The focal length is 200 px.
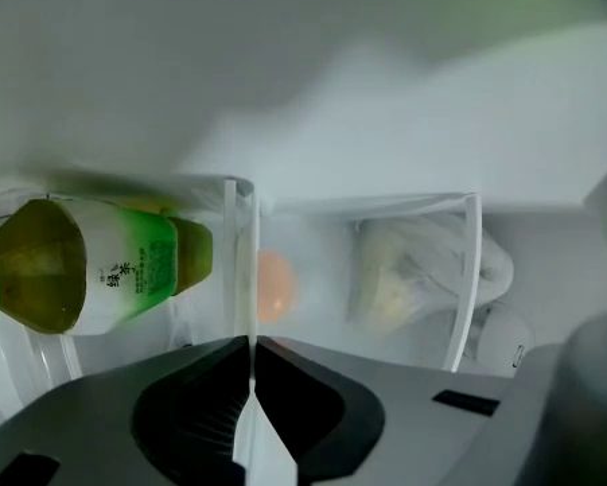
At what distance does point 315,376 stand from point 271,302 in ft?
0.276

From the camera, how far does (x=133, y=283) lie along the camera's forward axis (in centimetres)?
10.0

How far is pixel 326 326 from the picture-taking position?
436 mm

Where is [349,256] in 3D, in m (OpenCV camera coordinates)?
(0.096, 0.028, 0.434)

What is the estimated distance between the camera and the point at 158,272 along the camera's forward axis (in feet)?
0.428

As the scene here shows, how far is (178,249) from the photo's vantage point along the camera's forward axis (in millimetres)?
174

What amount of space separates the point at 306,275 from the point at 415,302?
0.685 ft

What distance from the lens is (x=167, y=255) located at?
14.6cm

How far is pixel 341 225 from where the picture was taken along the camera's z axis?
0.429 m

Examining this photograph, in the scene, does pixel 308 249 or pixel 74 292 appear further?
pixel 308 249

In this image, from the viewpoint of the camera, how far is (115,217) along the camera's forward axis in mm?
87

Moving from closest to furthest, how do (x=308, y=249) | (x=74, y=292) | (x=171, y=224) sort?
(x=74, y=292) → (x=171, y=224) → (x=308, y=249)

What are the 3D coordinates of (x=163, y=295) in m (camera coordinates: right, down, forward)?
(-0.118, 0.047, 0.144)

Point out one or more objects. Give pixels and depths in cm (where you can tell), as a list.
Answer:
- plate (256,431)
- egg (275,284)
- green-capped tea bottle (81,265): 6.3 cm
- pale bag (419,271): 32.5 cm

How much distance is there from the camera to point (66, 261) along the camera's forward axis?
57mm

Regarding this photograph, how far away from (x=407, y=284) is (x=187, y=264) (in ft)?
1.091

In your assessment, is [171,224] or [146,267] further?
[171,224]

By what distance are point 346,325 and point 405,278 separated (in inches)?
6.97
